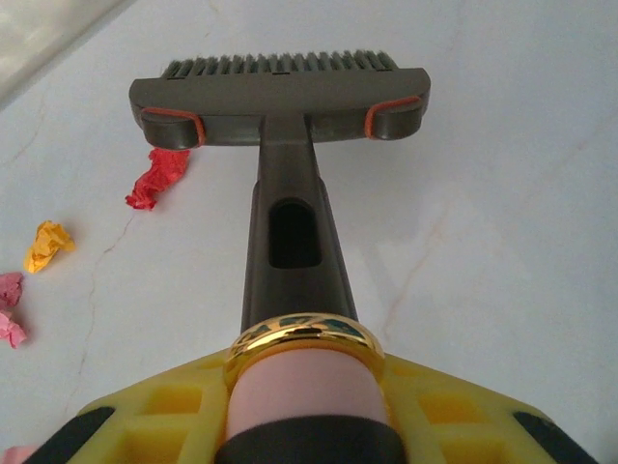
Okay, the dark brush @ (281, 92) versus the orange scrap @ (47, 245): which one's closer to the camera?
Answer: the dark brush
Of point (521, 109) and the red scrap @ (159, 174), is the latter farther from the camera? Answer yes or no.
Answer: yes
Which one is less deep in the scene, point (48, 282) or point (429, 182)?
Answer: point (429, 182)
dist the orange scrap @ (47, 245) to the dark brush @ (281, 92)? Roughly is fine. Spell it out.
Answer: eleven inches
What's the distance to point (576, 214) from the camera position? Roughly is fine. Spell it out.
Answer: ten inches
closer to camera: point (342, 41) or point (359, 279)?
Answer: point (359, 279)
